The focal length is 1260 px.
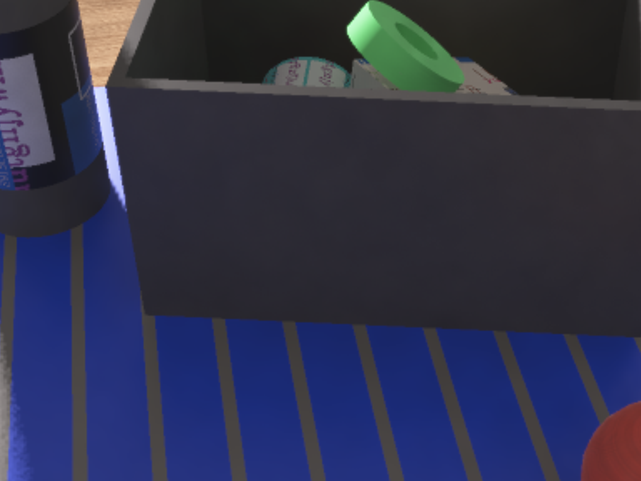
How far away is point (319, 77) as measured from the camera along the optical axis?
0.788 meters

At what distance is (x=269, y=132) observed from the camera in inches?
26.37

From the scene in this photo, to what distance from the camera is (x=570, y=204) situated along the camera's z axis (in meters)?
0.681

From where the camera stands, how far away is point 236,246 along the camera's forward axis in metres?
0.729

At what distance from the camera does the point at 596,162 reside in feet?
2.163

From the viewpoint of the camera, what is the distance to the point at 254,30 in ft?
2.811

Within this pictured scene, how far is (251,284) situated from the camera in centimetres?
74.9

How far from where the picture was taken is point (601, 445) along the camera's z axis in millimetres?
615
